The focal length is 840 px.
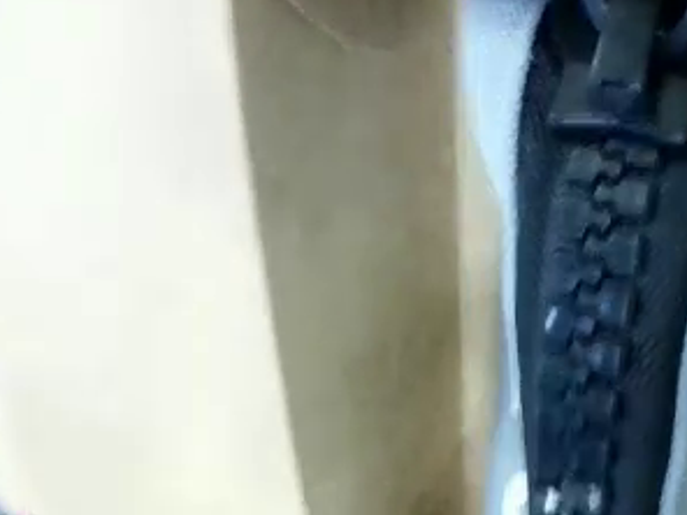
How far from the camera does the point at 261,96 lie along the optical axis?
0.566ft

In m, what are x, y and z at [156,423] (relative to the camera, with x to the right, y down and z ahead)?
(-0.054, 0.046, 0.234)

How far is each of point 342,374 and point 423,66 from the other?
0.273ft

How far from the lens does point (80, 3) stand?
0.184 metres

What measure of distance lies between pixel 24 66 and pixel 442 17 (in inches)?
4.34

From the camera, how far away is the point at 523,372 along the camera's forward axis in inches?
5.15

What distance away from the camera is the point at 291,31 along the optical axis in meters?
0.175

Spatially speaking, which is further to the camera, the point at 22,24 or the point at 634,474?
the point at 22,24

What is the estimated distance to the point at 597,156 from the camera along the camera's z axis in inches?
4.67

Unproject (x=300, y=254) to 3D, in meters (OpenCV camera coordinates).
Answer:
(-0.010, -0.001, 0.194)

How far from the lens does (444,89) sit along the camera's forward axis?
23.0 cm

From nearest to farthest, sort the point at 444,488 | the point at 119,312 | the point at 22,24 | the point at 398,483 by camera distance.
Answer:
1. the point at 22,24
2. the point at 119,312
3. the point at 398,483
4. the point at 444,488

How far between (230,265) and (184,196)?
19 millimetres

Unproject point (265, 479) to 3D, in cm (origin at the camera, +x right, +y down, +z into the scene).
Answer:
(-2.1, 5.7, 21.4)

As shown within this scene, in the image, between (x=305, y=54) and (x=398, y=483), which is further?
(x=398, y=483)

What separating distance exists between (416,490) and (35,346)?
13.3 cm

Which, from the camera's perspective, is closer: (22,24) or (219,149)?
(219,149)

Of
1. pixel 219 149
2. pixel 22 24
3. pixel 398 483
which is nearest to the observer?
pixel 219 149

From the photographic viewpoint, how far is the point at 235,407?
209mm

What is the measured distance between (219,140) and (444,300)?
105mm

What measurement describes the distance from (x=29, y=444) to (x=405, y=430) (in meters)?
0.151

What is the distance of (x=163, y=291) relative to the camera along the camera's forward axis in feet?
0.680

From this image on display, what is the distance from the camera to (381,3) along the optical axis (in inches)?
7.75
